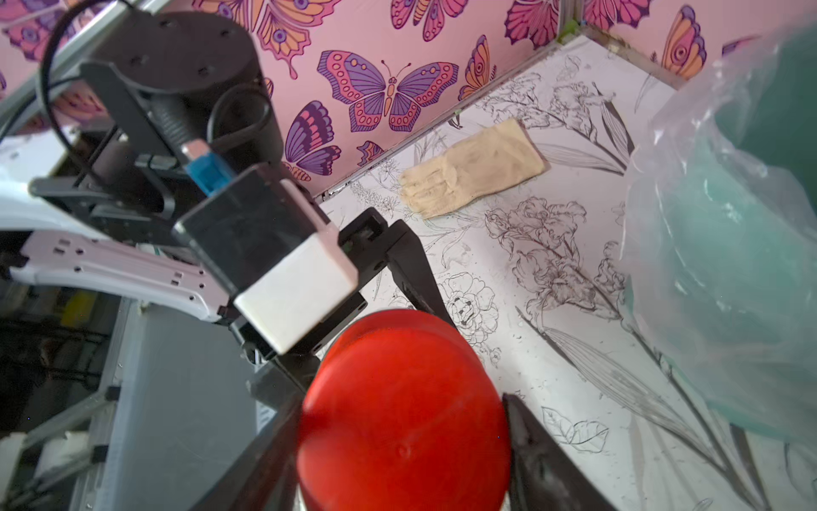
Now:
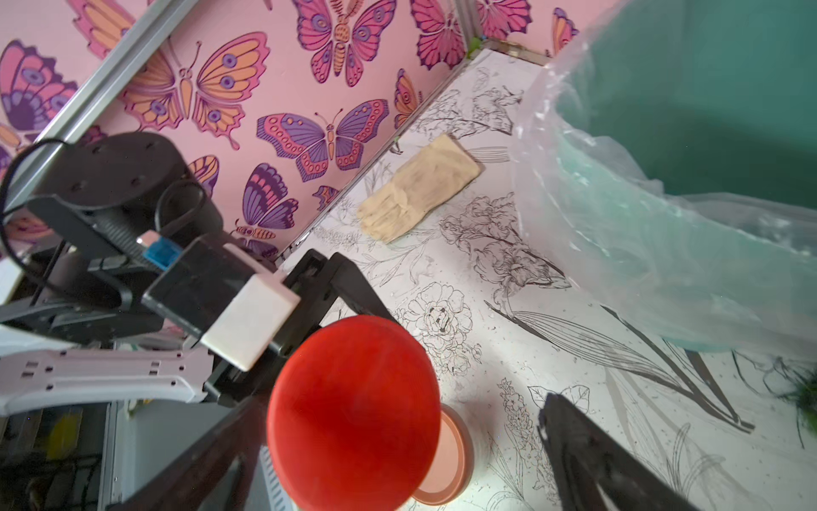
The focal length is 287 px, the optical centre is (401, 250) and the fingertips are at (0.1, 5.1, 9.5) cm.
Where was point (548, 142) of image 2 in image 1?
[695, 157]
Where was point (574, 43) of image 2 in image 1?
[762, 44]
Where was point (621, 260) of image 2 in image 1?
[739, 320]
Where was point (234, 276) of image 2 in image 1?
[289, 229]
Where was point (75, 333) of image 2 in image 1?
[112, 228]
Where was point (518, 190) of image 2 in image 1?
[631, 205]
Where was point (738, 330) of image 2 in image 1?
out of view
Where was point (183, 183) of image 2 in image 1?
[250, 89]
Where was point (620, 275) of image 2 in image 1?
[726, 335]
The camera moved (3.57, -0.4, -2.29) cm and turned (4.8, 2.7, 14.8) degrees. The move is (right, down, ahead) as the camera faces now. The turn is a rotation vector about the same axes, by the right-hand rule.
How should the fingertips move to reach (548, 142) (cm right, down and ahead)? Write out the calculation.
Match in image 1: (695, 157)
Lens distortion: small
Without the rotation = (695, 157) rotated by (-4.8, -2.7, -14.8) degrees = (632, 122)
Shift in x = 632 − 548 = 84 px
Pixels from centre = 632 − 401 = 231 px
Depth = (focal length × move right − pixels from centre × move ahead) ÷ shift = (287 × 3.57 − 231 × (-2.29)) ÷ 84 = (1024.59 − (-528.99)) ÷ 84 = 1553.58 ÷ 84 = 18.5 cm
Right of the camera ≈ 9.5 cm
Down from the camera ≈ -6.5 cm
Offset = (right, down, depth) − fingertips = (9.5, -6.5, 18.5) − (0.1, 5.1, 9.5) = (9.4, -11.6, 9.0) cm
Between the fingers? no
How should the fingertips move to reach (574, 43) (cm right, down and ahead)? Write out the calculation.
Match in image 1: (762, 44)
Lens distortion: small
Without the rotation = (762, 44) rotated by (-4.8, -2.7, -14.8) degrees = (655, 15)
Shift in x = 655 − 574 = 81 px
Pixels from centre = 655 − 401 = 254 px
Depth = (focal length × move right − pixels from centre × move ahead) ÷ shift = (287 × 3.57 − 254 × (-2.29)) ÷ 81 = (1024.59 − (-581.66)) ÷ 81 = 1606.25 ÷ 81 = 19.8 cm
Right of the camera ≈ 12.0 cm
Down from the camera ≈ -13.3 cm
Offset = (right, down, depth) − fingertips = (12.0, -13.3, 19.8) − (0.1, 5.1, 9.5) = (11.9, -18.4, 10.3) cm
Between the fingers? no
